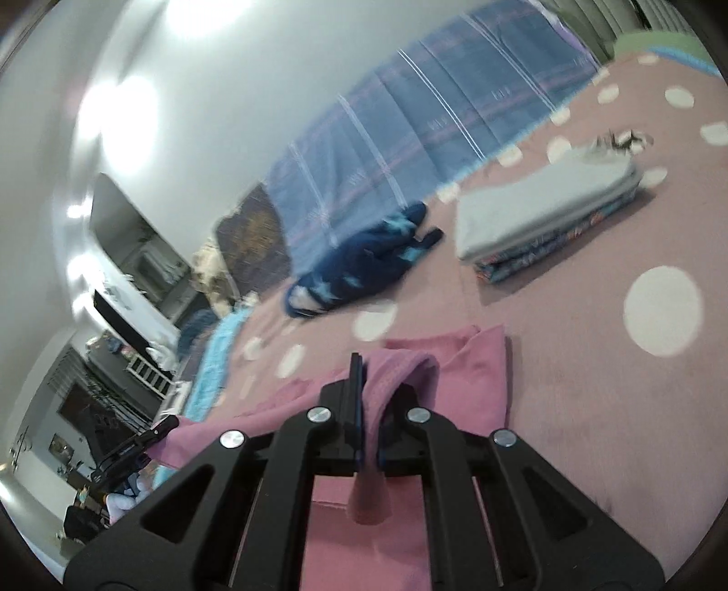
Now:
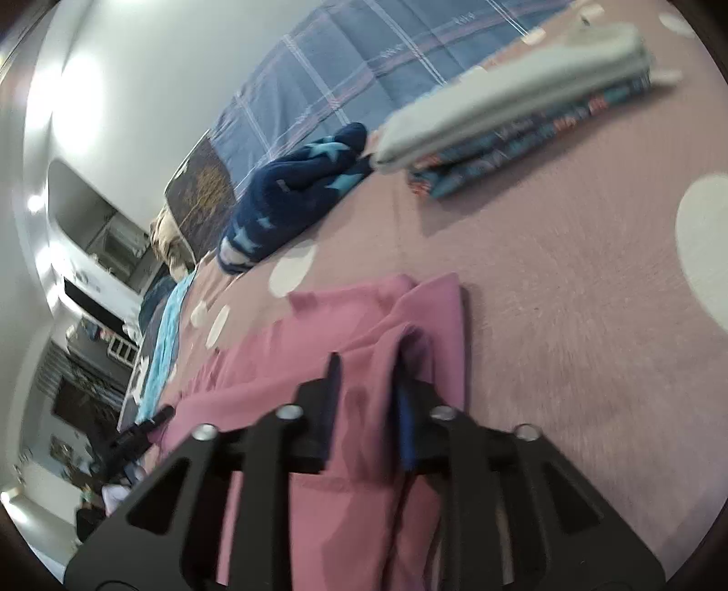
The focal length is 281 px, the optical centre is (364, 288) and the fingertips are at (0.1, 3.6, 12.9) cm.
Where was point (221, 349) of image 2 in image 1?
[303, 380]
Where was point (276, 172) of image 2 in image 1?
[366, 243]
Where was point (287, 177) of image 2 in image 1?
[373, 248]
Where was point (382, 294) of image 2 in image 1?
[459, 337]
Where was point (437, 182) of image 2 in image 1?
[493, 272]
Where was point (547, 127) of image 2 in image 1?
[562, 236]
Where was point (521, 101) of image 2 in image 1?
[548, 223]
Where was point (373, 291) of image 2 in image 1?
[453, 337]
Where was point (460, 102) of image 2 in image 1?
[512, 223]
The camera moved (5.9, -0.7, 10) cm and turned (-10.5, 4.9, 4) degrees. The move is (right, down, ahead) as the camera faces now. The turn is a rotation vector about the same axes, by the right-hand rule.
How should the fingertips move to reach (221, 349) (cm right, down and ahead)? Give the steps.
In image 1: (303, 380)
Lens distortion: too large to triangulate
Estimated depth ≈ 31.3 cm
Right of the camera ≈ -17.9 cm
Down from the camera ≈ 7.7 cm
From the fingertips = (right, down, depth) - fingertips = (-17.9, 7.7, 31.3) - (0.1, 3.6, 12.9) = (-18.0, 4.1, 18.4) cm
If I closed now, would that point be between the fingertips? no
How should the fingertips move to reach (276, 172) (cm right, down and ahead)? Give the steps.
In image 1: (366, 243)
Lens distortion: too large to triangulate
Estimated depth ≈ 28.2 cm
Right of the camera ≈ -9.7 cm
Down from the camera ≈ -12.9 cm
From the fingertips = (right, down, depth) - fingertips = (-9.7, -12.9, 28.2) - (0.1, 3.6, 12.9) = (-9.8, -16.5, 15.3) cm
If I closed now, would that point be between the fingertips? no
